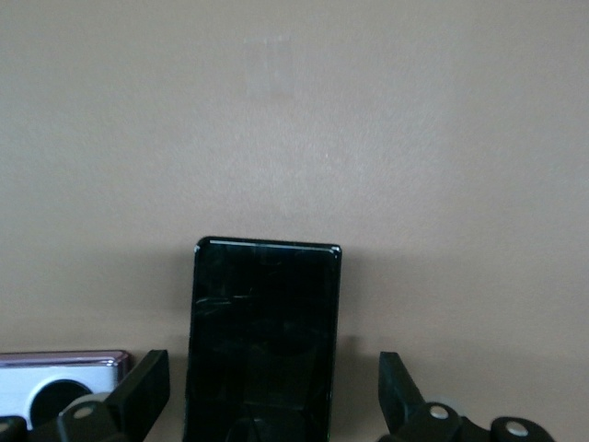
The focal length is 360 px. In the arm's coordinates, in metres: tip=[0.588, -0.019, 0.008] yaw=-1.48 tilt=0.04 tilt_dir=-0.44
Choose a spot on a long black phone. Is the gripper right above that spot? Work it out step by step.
Long black phone: pixel (264, 336)
Where the gripper would land: (275, 359)
Gap right in the image: about -0.004 m
Gap up in the image: about 0.011 m
Image right, in the arm's axes = (cos(yaw), sin(yaw)) = (cos(-1.48), sin(-1.48)) = (0.091, -0.996)
Image up, in the arm's axes = (-sin(yaw), cos(yaw)) = (0.996, 0.091)
Move = gap right * image right + gap up * image up = -0.004 * (0.091, -0.996) + 0.011 * (0.996, 0.091) = (0.011, 0.005) m
Target = tip + move = (0.588, -0.019) + (0.011, 0.005) = (0.599, -0.014) m
Distance to move = sqrt(0.011^2 + 0.005^2) = 0.012 m
Lined up (within 0.02 m)? 0.012 < 0.02, so yes
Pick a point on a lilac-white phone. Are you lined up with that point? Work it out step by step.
Lilac-white phone: pixel (55, 381)
Where the gripper would land: (275, 359)
Gap right in the image: about -0.103 m
Gap up in the image: about -0.010 m
Image right, in the arm's axes = (cos(yaw), sin(yaw)) = (cos(-1.48), sin(-1.48)) = (0.091, -0.996)
Image up, in the arm's axes = (-sin(yaw), cos(yaw)) = (0.996, 0.091)
Move = gap right * image right + gap up * image up = -0.103 * (0.091, -0.996) + (-0.010) * (0.996, 0.091) = (-0.019, 0.102) m
Target = tip + move = (0.588, -0.019) + (-0.019, 0.102) = (0.569, 0.083) m
Distance to move = sqrt((-0.019)^2 + 0.102^2) = 0.104 m
Lined up (within 0.02 m)? 0.104 >= 0.02, so no
